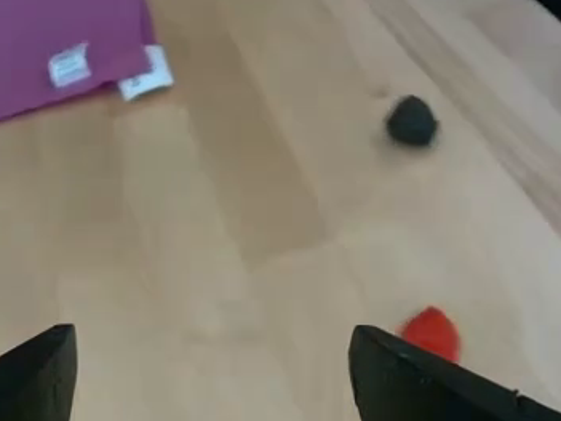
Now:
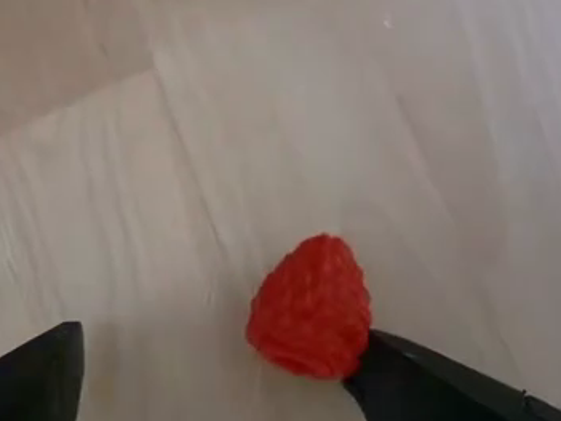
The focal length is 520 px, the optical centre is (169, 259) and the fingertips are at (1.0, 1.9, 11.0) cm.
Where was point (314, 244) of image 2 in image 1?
[425, 311]
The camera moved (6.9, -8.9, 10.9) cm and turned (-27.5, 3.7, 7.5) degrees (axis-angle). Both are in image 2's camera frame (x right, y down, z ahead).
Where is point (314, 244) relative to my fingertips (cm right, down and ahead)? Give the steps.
Match in image 1: (425, 311)
Lens distortion: small
With the camera's turn undone = (425, 311) rotated by (27.5, -3.7, -7.5) degrees = (392, 19)
Parallax in y = 19 - 244 = -225 px
Pixels from centre = 19 - 259 = -240 px
Depth = (focal length × move down - pixels from centre × move ahead) / parallax = (520 × (-8.9) - (-240) × 10.9) / (-225) = (-4628 - (-2616)) / (-225) = -2012 / (-225) = 8.9 cm
Right of the camera = (x - centre x) × depth / focal length = (314 - 169) × 8.9 / 520 = 2.5 cm
Down from the camera = (y - centre y) × depth / focal length = (244 - 259) × 8.9 / 520 = -0.3 cm
From the fingertips = (right, down, depth) - fingertips = (2.5, -0.3, 8.9) - (1.0, 1.9, 11.0) = (1.5, -2.2, -2.1) cm
Would closing now pinch that exact spot? no
